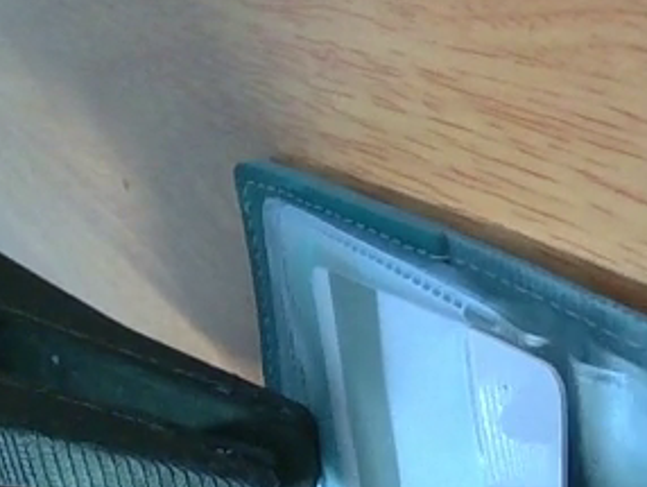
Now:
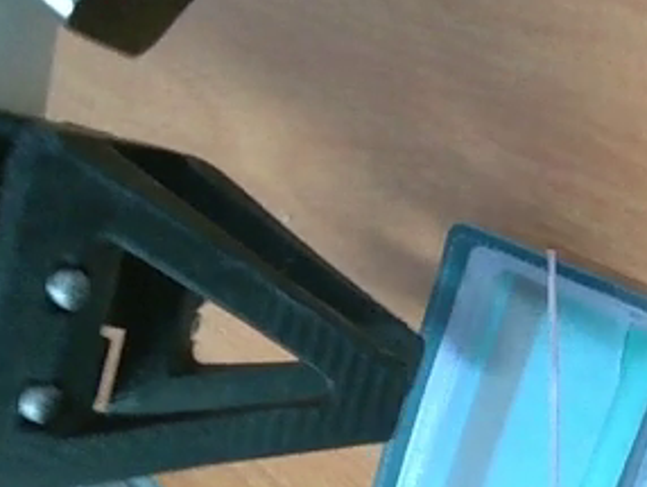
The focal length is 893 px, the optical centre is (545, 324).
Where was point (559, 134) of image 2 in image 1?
out of view
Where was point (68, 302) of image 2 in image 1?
out of view
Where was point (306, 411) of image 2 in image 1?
moved
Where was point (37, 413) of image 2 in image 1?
out of view
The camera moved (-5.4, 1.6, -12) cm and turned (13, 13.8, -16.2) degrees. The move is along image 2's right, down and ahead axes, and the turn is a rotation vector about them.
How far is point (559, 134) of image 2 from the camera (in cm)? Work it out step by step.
Match in image 1: out of view, so can't triangulate
Estimated depth ≈ 23.7 cm
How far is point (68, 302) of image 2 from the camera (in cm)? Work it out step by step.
Match in image 1: out of view, so can't triangulate
Estimated depth ≈ 15.3 cm
